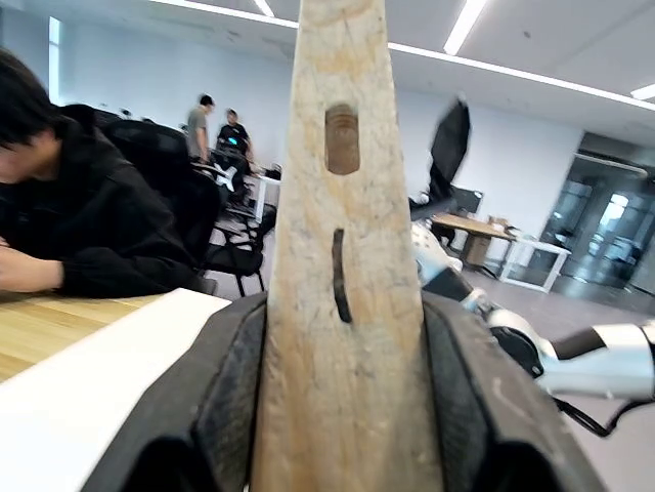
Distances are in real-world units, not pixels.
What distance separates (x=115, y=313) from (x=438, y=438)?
2.390ft

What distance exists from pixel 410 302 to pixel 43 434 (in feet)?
1.585

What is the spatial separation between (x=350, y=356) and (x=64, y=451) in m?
0.441

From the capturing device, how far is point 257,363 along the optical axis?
7.4 cm

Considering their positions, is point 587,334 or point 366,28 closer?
point 366,28

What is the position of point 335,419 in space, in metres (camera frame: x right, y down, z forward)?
(0.000, 0.035, 0.073)

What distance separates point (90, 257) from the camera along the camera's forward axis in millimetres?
653

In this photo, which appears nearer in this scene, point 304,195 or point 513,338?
point 304,195

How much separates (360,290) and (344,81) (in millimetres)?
72

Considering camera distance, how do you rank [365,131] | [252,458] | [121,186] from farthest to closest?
1. [121,186]
2. [365,131]
3. [252,458]

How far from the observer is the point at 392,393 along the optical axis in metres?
0.074

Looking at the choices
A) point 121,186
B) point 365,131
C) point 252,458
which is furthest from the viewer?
point 121,186

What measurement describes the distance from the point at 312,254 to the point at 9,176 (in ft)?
2.842

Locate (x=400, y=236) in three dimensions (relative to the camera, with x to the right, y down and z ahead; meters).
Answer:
(0.018, -0.009, 0.088)

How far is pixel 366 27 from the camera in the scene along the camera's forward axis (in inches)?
4.46

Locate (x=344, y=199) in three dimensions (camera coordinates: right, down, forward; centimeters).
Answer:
(0.2, -2.1, 9.2)

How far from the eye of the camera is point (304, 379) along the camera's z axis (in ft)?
0.248

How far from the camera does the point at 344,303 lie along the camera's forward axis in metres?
0.082

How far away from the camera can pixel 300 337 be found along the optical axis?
79 mm

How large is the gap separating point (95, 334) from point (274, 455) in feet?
2.042

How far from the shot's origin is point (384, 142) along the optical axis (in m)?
0.098

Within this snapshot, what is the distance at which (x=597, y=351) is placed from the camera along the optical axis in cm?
31.2

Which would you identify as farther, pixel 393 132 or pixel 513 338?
pixel 513 338
